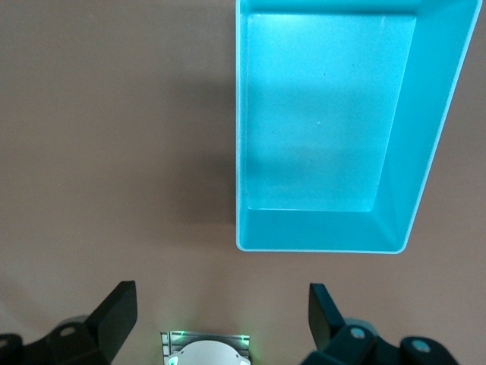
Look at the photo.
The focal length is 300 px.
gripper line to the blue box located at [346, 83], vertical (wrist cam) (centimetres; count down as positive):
-17
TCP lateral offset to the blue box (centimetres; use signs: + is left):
-16
